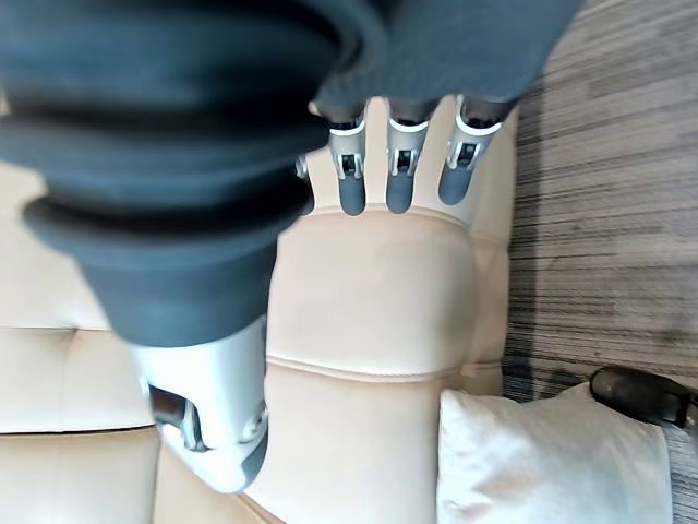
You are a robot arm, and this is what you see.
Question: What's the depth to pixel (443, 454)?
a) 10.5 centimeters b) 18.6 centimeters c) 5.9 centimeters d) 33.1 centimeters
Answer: d)

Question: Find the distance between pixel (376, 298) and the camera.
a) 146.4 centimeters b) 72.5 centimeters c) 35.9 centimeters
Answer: c)

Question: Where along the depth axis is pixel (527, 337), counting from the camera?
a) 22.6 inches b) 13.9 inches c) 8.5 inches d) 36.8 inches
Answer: a)

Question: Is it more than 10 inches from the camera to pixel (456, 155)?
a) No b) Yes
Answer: a)

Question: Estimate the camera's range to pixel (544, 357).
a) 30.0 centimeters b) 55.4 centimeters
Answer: b)

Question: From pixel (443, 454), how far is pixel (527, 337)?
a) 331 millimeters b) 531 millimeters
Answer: a)

